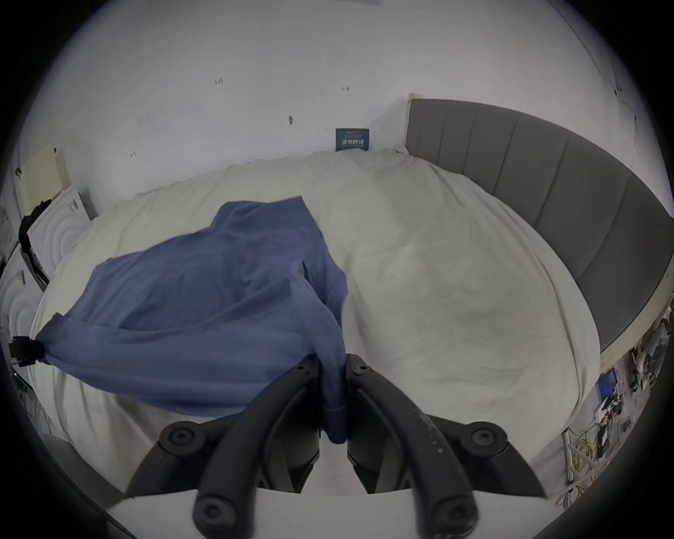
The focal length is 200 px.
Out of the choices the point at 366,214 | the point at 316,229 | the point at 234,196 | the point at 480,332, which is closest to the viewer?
the point at 480,332

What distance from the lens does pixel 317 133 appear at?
851 mm

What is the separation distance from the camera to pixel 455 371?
6.96 inches

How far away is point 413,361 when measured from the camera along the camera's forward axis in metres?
0.19

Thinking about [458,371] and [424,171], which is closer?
[458,371]

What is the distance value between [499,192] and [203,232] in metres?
0.70

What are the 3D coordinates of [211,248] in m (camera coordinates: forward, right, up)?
(0.291, -0.211, 0.036)

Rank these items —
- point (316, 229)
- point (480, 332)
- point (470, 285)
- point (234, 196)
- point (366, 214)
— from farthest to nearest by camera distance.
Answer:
point (234, 196), point (366, 214), point (316, 229), point (470, 285), point (480, 332)

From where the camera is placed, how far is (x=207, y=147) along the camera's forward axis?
76.0cm

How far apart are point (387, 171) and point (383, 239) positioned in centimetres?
35.3

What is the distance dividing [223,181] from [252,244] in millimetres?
497

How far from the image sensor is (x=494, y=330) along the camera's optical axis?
20.2 centimetres

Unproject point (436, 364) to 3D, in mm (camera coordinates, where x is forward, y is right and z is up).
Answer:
(185, 109, -104)

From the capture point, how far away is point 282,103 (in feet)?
2.33

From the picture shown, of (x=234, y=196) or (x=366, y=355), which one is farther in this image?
(x=234, y=196)

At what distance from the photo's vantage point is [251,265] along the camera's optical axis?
0.27m

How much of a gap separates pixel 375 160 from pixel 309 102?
0.48m

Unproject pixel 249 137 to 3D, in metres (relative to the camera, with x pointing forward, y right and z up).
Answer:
(0.793, -0.437, 0.661)

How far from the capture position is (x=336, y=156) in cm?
75.3

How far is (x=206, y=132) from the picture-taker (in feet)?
2.31

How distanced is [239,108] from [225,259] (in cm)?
91.2

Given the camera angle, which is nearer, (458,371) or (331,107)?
(458,371)

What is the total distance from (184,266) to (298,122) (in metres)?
0.89
